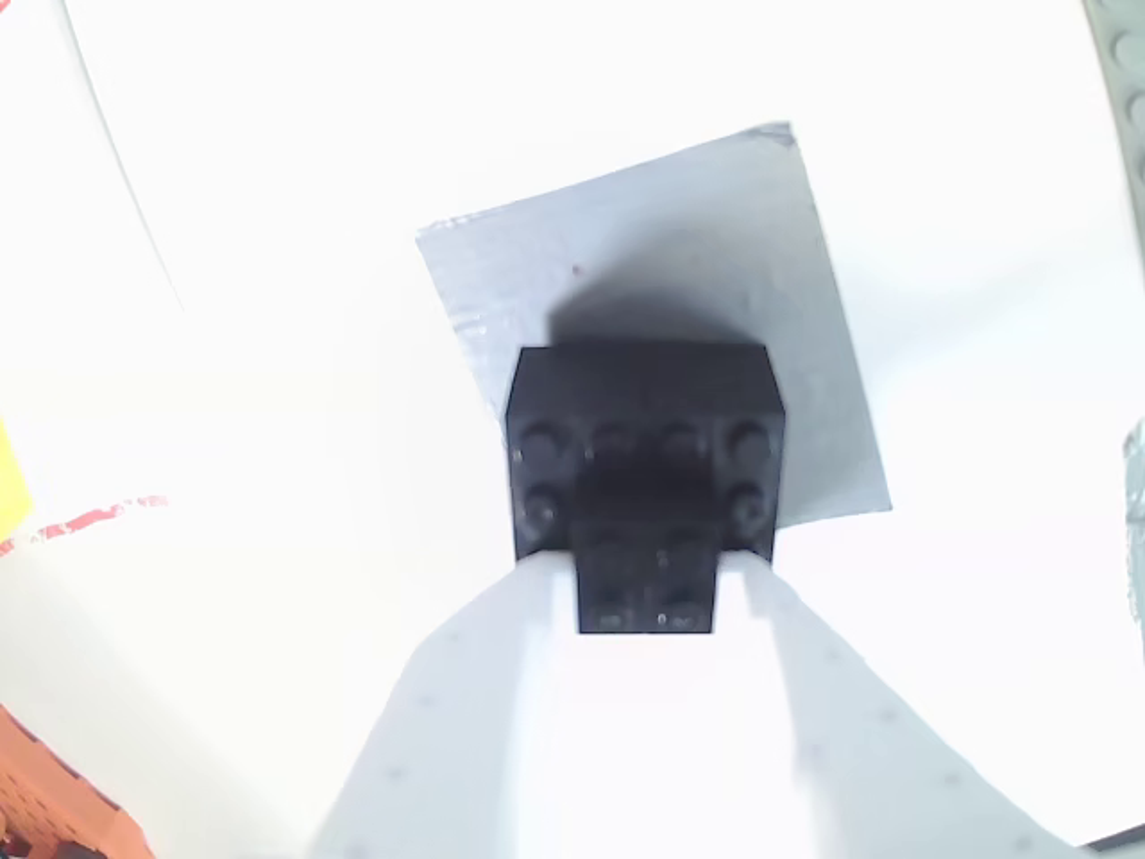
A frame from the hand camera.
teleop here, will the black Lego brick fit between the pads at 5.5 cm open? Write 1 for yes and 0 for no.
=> 1
